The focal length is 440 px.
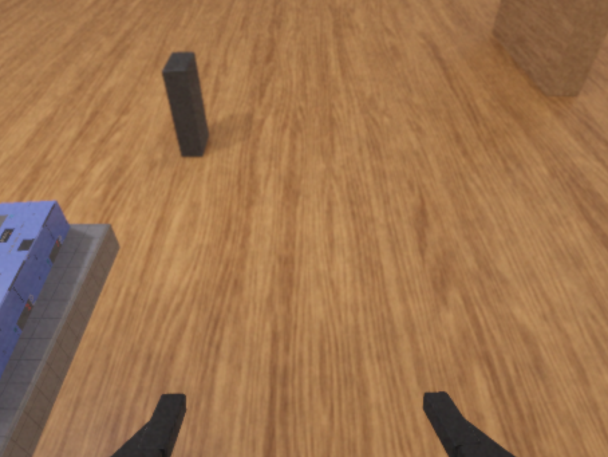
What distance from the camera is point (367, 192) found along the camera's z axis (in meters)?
1.316

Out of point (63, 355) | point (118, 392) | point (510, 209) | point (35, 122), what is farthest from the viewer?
point (35, 122)

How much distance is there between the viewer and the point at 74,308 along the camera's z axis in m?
0.283

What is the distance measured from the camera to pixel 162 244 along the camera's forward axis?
3.807ft

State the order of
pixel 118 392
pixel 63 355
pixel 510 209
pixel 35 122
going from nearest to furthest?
pixel 63 355 → pixel 118 392 → pixel 510 209 → pixel 35 122

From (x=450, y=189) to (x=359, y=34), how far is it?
50.78 inches

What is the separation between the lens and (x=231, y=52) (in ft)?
6.870

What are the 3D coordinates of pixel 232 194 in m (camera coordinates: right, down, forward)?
(-0.216, -0.101, 1.310)

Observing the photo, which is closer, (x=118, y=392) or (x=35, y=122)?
(x=118, y=392)

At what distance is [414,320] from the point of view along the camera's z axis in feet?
3.233

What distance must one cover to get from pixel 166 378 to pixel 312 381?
0.972 ft

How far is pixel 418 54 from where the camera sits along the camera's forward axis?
205.5 centimetres

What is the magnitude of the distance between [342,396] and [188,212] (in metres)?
0.679

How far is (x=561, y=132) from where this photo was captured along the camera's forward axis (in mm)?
1551

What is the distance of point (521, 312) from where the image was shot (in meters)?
1.001

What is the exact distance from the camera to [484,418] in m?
0.829

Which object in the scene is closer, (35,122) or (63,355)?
(63,355)

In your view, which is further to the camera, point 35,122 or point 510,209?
point 35,122

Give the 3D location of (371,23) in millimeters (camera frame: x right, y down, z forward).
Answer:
(364, -1106, 2362)

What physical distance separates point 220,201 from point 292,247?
287mm

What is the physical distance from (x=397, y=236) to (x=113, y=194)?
849mm

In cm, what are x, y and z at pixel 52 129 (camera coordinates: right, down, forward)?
(-93.2, -36.8, 159.5)

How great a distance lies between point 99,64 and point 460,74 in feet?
5.352
